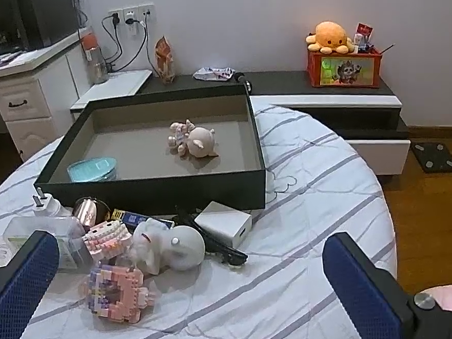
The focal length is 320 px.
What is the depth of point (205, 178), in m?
0.333
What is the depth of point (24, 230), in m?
0.287
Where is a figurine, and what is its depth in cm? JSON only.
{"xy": [329, 38], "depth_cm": 118.2}
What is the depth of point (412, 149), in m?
1.412
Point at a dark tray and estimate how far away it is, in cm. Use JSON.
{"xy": [156, 182], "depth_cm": 34.0}
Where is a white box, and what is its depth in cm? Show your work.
Position in the image: (230, 225)
Endpoints: (205, 208), (246, 235)
Size in the image = sqrt((246 - 205)^2 + (235 - 208)^2) = 49 px
Actual size: about 5.2 cm
Depth = focal length * actual size / size in the image = 320 * 5.2 / 49 = 34.0 cm
